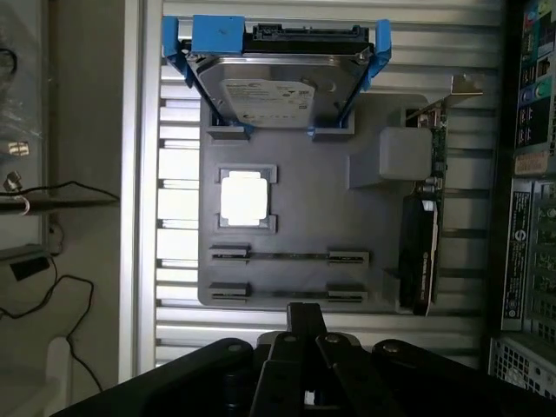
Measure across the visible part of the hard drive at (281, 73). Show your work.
Physical span ≈ 11.1 cm
Endpoints: (179, 70), (373, 76)
Span in pixels = √((373 - 179)² + (76 - 70)²) = 194 px
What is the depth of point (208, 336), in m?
0.346
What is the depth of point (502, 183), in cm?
31.3
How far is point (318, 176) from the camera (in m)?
0.325
